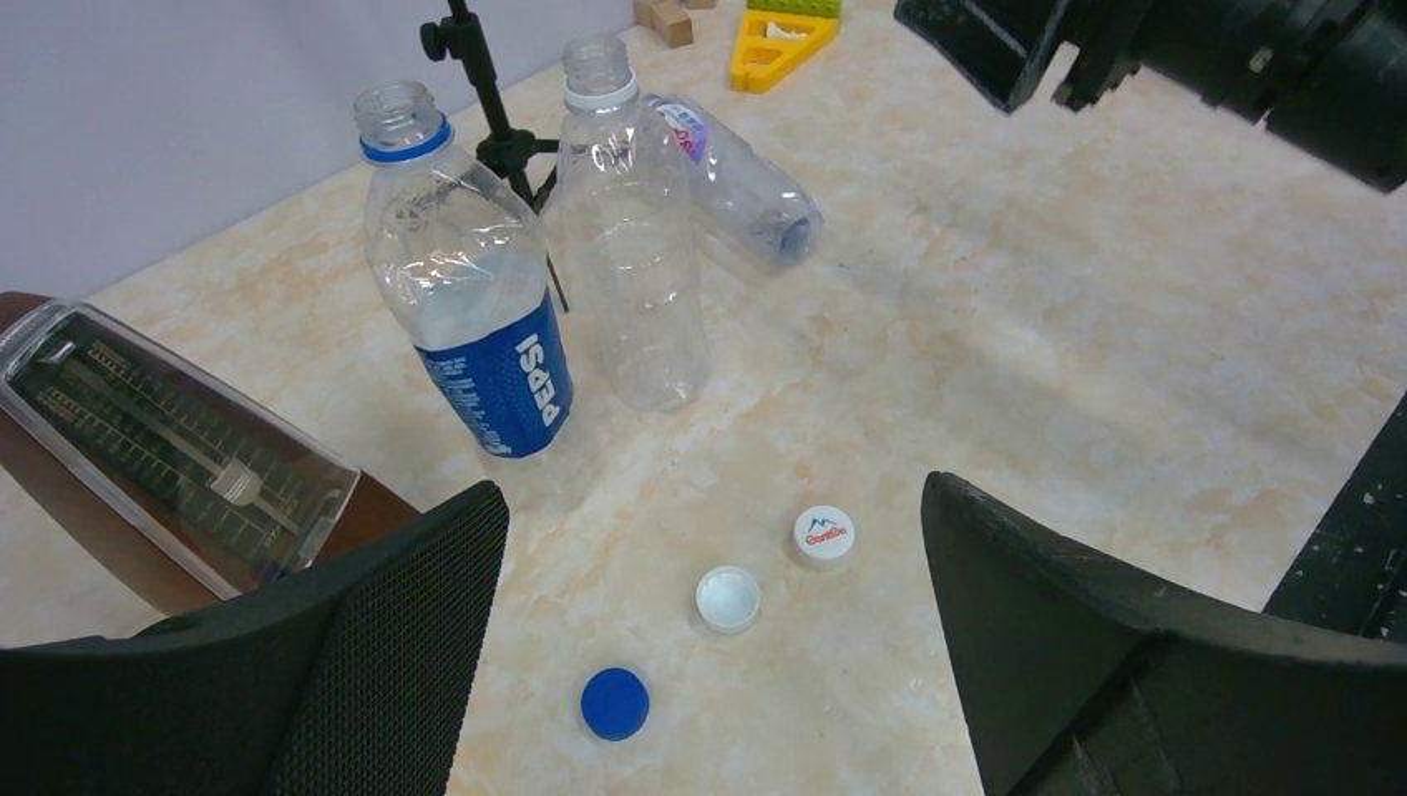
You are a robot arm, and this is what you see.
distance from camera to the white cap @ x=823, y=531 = 36.7 cm
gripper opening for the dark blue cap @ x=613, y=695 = 3.0 cm
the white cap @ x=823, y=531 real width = 3.0 cm
